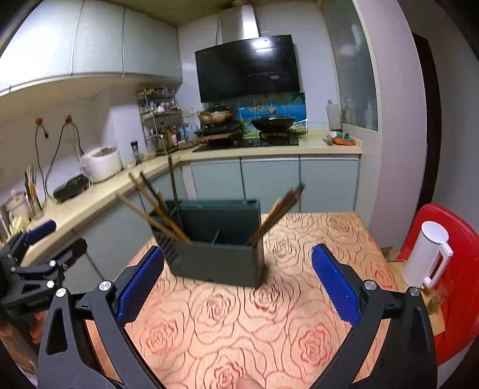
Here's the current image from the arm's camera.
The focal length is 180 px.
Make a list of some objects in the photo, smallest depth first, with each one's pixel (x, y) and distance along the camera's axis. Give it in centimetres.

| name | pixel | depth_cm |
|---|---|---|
| wooden chopsticks | [280, 208] | 22.2 |
| wooden chopsticks | [162, 213] | 29.7 |
| dark green utensil holder | [218, 231] | 33.5 |
| white rice cooker | [101, 163] | 89.1 |
| cooking pot | [277, 124] | 113.5 |
| black television | [262, 65] | 118.2 |
| cooking pot | [218, 114] | 122.5 |
| metal spice rack | [150, 118] | 133.2 |

